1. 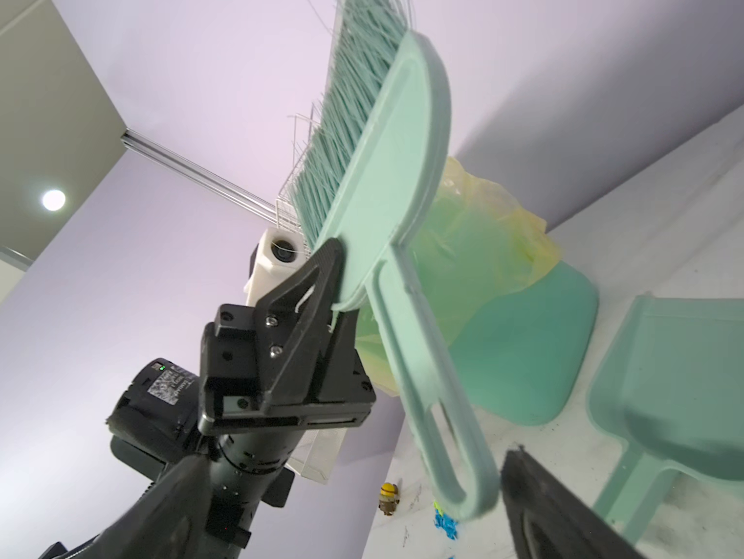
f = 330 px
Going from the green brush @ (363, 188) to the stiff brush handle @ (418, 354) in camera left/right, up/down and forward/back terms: 0.016 meters right, 0.061 meters down and 0.045 meters back.
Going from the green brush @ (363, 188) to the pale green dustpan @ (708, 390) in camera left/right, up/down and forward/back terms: 0.248 meters right, 0.111 meters down and 0.086 meters forward.
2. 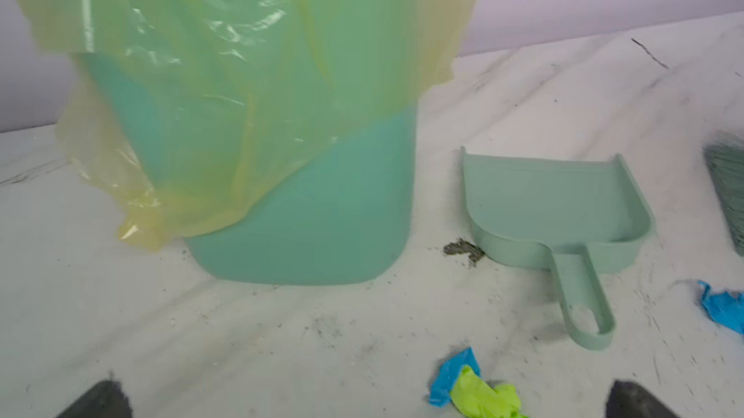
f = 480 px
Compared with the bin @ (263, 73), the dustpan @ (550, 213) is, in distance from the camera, farther.
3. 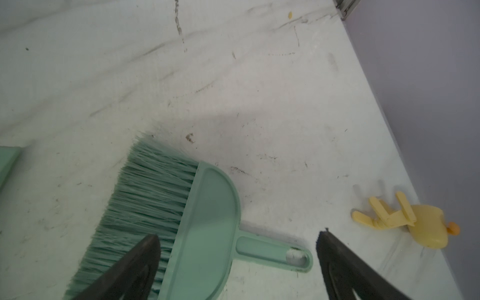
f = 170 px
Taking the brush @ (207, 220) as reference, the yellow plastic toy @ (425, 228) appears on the right side in the photo.
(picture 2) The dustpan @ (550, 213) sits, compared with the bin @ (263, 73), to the right in the photo.
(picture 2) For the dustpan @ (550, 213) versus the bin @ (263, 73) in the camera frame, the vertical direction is down.
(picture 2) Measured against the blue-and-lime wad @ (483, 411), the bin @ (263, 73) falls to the left in the image.
